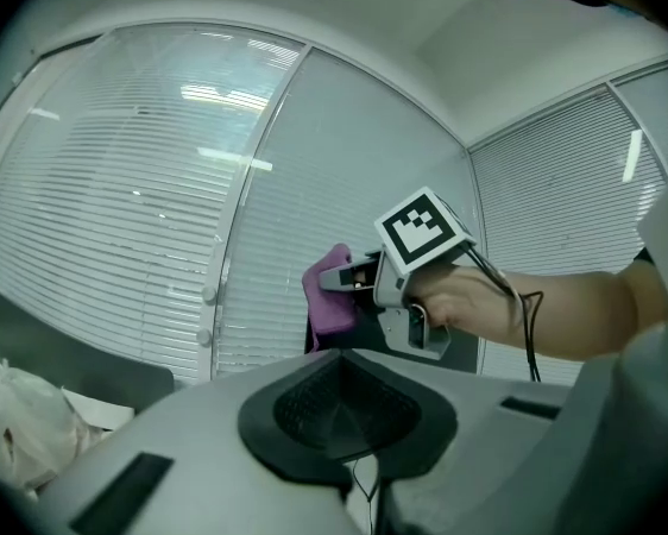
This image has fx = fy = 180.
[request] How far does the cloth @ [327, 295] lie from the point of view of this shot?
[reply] 265 millimeters.
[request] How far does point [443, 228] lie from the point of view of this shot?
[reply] 143 millimeters.
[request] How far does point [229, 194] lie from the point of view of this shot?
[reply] 382 millimeters.
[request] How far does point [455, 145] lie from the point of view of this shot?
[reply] 1011 millimeters.
